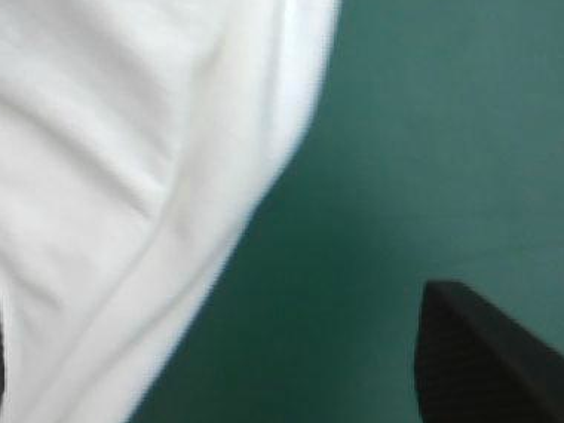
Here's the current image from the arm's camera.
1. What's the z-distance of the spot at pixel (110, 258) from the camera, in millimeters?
Around 229 mm.
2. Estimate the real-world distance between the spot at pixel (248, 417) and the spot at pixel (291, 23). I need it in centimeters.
The distance is about 13.1 cm.
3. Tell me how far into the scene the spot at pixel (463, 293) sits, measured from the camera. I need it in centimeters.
Maybe 11.7 cm.
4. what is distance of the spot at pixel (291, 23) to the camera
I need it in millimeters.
I'd say 232 mm.
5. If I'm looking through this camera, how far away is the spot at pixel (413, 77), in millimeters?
The depth is 245 mm.
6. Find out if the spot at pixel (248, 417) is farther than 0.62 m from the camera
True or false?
False.
